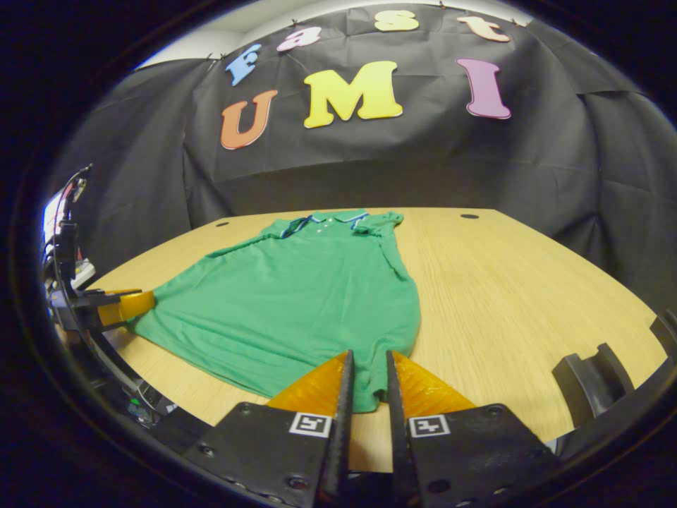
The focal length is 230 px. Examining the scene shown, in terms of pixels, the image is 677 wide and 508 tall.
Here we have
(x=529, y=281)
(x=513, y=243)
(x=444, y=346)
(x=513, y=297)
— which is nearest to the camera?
(x=444, y=346)

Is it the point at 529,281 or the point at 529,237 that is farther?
the point at 529,237

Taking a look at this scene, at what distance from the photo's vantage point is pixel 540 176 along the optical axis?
480 millimetres

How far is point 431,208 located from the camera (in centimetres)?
70.5

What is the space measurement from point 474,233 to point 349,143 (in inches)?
20.50

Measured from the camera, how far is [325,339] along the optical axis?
19.7 cm

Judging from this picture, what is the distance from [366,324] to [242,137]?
0.986 metres

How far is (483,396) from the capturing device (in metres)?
0.105

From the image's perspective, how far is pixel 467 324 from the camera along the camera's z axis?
0.184 meters

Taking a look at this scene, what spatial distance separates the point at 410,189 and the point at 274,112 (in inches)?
25.93

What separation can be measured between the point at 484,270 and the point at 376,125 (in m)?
0.627

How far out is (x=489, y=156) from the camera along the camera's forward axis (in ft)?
1.787

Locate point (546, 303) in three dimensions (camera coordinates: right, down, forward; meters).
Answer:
(0.244, 0.066, 0.176)

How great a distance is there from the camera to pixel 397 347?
0.167m

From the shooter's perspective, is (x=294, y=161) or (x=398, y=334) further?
(x=294, y=161)

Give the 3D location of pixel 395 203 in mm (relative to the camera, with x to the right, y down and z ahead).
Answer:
(190, -198, 739)

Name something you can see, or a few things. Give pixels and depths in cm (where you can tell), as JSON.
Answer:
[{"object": "shirt", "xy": [295, 297], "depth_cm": 27.4}, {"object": "black curved holder", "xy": [588, 381]}]

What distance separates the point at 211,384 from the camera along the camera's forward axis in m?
0.144
